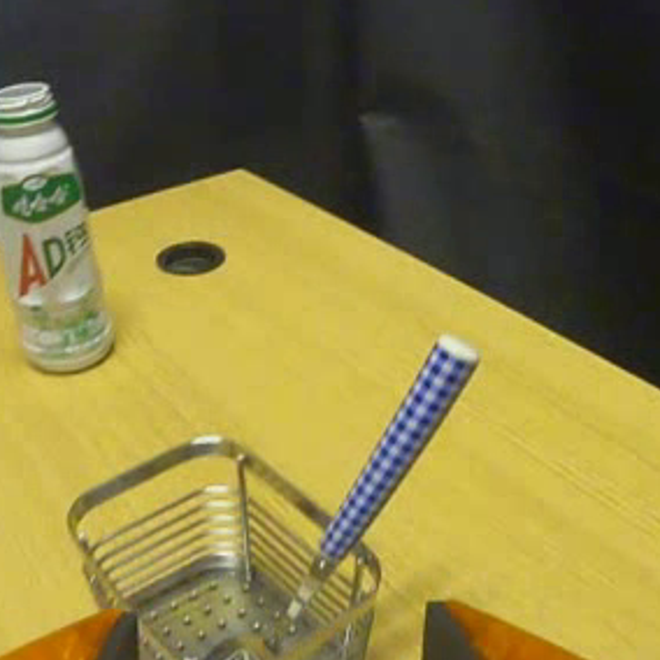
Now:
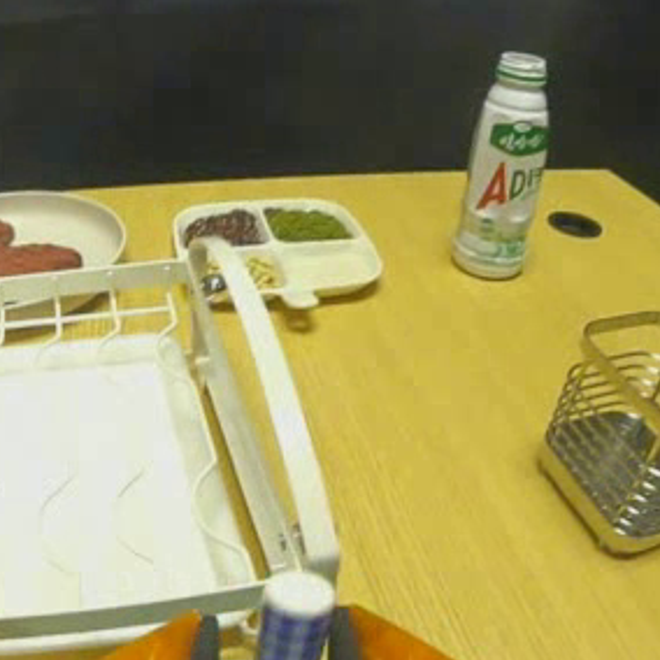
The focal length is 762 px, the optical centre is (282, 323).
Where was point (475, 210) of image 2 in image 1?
[20, 298]
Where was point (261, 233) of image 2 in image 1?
out of view
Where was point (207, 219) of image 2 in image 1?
out of view
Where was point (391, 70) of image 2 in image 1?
out of view
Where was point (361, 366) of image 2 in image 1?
out of view
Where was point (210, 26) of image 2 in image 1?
out of view
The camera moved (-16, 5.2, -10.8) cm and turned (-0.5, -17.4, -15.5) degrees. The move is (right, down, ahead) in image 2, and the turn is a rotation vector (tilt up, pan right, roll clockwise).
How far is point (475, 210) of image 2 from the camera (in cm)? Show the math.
In image 1: (20, 298)
Lens distortion: too large to triangulate
Estimated depth ≈ 56.1 cm
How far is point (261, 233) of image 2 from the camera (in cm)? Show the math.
In image 1: out of view, so can't triangulate
Estimated depth ≈ 60.3 cm
